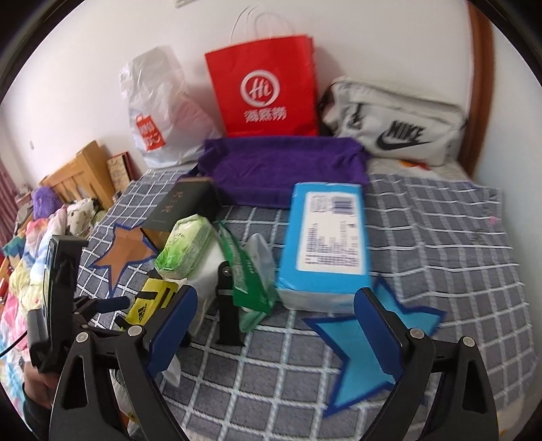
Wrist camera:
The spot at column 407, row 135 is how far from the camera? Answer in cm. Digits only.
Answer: 34.7
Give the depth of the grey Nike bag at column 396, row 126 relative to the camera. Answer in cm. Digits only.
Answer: 34.4
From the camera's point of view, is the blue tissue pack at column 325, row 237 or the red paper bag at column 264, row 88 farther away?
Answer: red paper bag
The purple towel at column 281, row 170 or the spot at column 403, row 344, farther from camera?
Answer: purple towel at column 281, row 170
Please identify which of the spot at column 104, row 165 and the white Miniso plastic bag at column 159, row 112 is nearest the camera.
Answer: white Miniso plastic bag at column 159, row 112
